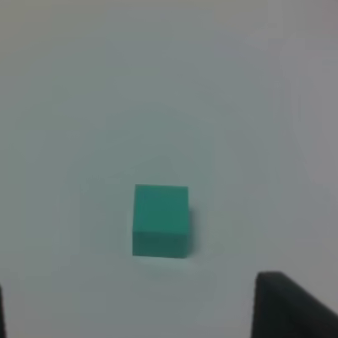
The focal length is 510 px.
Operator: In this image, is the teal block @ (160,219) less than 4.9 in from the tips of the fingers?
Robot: no
